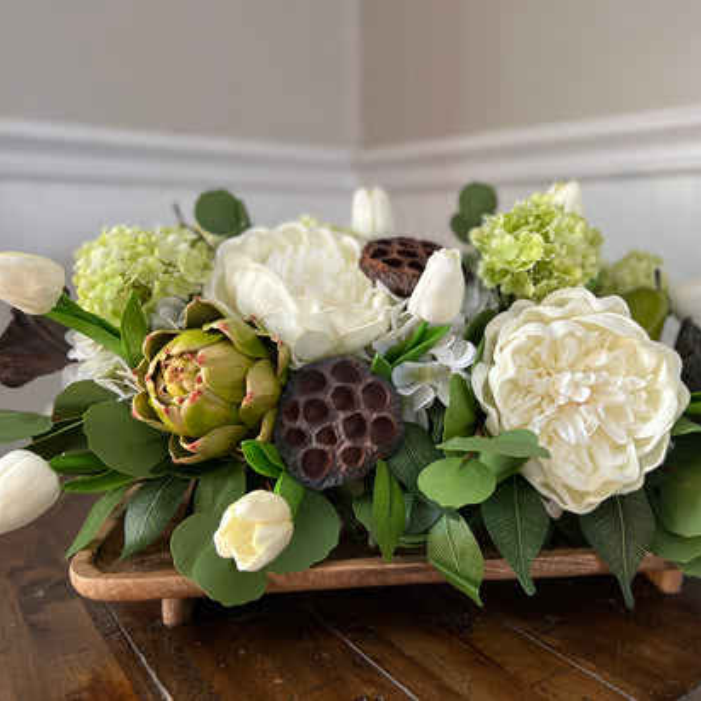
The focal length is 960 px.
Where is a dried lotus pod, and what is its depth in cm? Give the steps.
Pixel: (336, 422)
Edge pixels: (291, 475), (376, 375)
Size in pixels = √((376 - 291)² + (475 - 375)²) = 131 px
True size ≈ 8.7 cm
Depth = focal length · true size / size in pixels = 960 · 8.7 / 131 = 63.8 cm
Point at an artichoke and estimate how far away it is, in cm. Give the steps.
Pixel: (210, 383)
Edge pixels: (160, 429), (266, 334)
Size in pixels = √((266 - 160)² + (429 - 334)²) = 142 px
True size ≈ 9.3 cm
Depth = focal length · true size / size in pixels = 960 · 9.3 / 142 = 62.9 cm
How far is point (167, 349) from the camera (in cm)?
62.5
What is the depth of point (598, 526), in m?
0.657
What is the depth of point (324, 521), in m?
0.635
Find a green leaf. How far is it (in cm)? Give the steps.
Pixel: (518, 526)
Edge pixels: (509, 478), (530, 594)
Size in pixels = √((530 - 509)² + (594 - 478)²) = 118 px
True size ≈ 7.8 cm
Depth = focal length · true size / size in pixels = 960 · 7.8 / 118 = 63.5 cm
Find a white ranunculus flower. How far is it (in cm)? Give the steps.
Pixel: (581, 393)
Edge pixels: (519, 302), (640, 485)
Size in pixels = √((640 - 519)² + (485 - 302)²) = 219 px
True size ≈ 14.6 cm
Depth = focal length · true size / size in pixels = 960 · 14.6 / 219 = 64.0 cm
